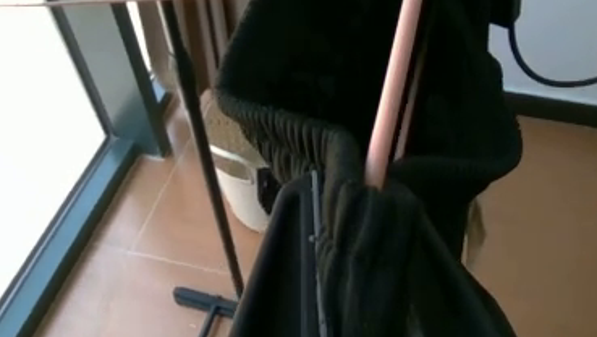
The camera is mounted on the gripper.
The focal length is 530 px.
Measure the straight-line distance from the spot at pixel (15,148) to the spot at pixel (148,182). Report lengths in metres. Leave out the unit.
Answer:
0.41
Measure the straight-line distance from the spot at pixel (75,303) to the spot at pixel (554,164). Report lengths in metres. Leave out the unit.
Answer:
1.50
Measure the straight-line distance from the spot at pixel (49,112) to the spot at pixel (68,324). Report lengths in metres. Leave out the unit.
Answer:
0.60
I need to know: is the spot at pixel (554,164) over 3 m from the camera? Write 1 for yes and 0 for no.
Answer:
0
